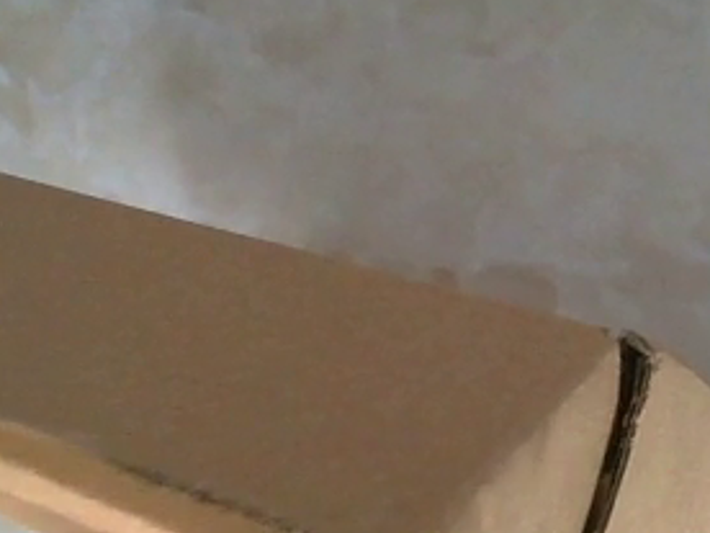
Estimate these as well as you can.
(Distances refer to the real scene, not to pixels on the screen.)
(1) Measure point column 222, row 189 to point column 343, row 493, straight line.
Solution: The straight-line distance between point column 222, row 189 and point column 343, row 493 is 259 mm.
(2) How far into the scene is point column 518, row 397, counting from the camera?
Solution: Point column 518, row 397 has a depth from the camera of 101 mm.
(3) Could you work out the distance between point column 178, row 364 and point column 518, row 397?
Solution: A string stretched from point column 178, row 364 to point column 518, row 397 would measure 37 mm.
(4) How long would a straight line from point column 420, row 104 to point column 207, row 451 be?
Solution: Point column 420, row 104 and point column 207, row 451 are 229 mm apart.
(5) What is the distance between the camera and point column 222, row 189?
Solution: The distance between the lens and point column 222, row 189 is 341 mm.
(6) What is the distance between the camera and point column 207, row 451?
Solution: As far as I can tell, point column 207, row 451 is 96 mm from the camera.
